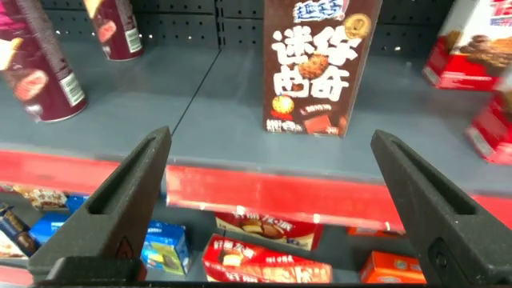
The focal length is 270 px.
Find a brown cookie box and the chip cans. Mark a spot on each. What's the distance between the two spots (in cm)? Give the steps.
Brown cookie box: pixel (316, 64), depth ≈ 22.6 cm
Chip cans: pixel (36, 68), depth ≈ 26.8 cm
Offset across the image ≈ 27.5 cm
Depth offset = 26.8 − 22.6 = 4.2 cm
Distance = √(offset across the image² + depth offset²) = √(27.5² + 4.2²) = 27.8 cm
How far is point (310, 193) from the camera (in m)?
0.240
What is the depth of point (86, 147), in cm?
27.3
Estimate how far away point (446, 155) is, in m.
0.258
